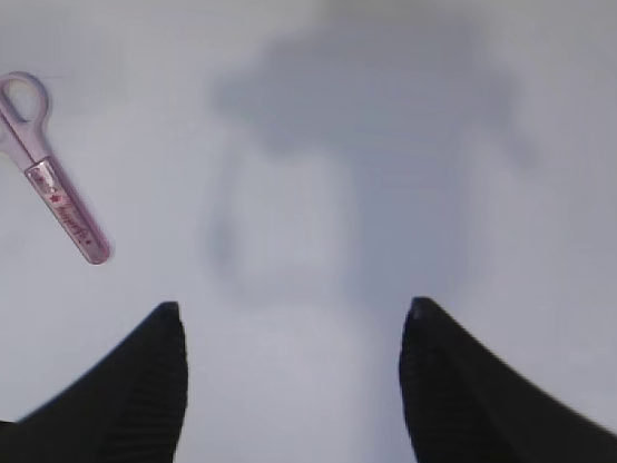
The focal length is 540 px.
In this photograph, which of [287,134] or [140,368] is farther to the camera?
[287,134]

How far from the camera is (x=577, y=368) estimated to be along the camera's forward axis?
32.2 centimetres

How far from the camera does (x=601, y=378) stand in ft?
1.06

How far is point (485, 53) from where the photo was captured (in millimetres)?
306

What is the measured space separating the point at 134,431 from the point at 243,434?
263 mm

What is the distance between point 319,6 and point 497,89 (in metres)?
0.11

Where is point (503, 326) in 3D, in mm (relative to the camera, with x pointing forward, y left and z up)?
(321, -112, -54)

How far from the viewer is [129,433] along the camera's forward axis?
0.08 m

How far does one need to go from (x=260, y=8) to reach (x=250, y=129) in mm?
70

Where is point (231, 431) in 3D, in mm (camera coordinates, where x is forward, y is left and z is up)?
(333, 46, -119)

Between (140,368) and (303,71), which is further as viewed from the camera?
(303,71)

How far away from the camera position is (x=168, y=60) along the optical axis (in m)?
0.31

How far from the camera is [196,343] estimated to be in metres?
0.33

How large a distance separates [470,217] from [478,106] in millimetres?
63

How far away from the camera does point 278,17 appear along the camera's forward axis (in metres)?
0.31

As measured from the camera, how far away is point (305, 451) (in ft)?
1.09

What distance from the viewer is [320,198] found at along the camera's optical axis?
31.8cm

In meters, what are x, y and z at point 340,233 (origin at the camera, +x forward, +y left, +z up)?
(0.319, -0.018, -0.001)

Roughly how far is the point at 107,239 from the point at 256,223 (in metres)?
0.09

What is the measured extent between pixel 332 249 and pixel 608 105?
6.83 inches

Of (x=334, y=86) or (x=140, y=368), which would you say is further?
(x=334, y=86)
